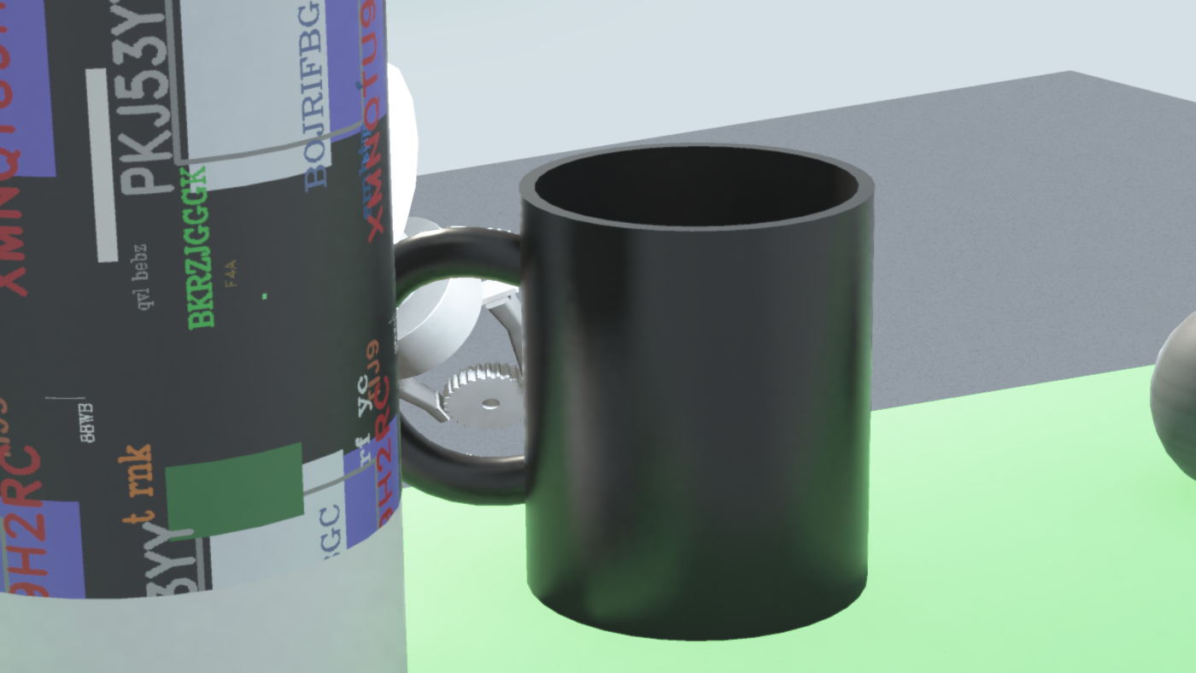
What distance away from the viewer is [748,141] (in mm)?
6587

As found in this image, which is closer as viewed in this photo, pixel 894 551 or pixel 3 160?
pixel 3 160

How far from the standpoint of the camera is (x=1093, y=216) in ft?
19.418

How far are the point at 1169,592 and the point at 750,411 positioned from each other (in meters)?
0.095

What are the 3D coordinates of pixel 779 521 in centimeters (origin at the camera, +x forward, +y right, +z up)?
(52.4, 3.3, -3.4)

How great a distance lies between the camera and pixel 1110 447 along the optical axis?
627 mm

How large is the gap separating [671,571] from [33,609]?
127 mm

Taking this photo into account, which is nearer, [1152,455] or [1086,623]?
[1086,623]

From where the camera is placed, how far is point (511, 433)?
4661 mm

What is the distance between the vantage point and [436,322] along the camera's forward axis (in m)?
1.533

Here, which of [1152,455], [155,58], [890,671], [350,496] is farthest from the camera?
[1152,455]

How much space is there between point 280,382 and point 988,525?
7.49 inches

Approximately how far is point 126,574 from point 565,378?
0.354ft

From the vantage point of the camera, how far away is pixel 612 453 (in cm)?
52.1

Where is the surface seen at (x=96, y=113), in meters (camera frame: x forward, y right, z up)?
(0.423, -0.074, 0.033)

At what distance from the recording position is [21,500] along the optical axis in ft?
1.453

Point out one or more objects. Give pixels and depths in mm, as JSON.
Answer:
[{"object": "mug", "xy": [679, 386], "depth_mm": 513}]

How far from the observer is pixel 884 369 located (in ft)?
16.275
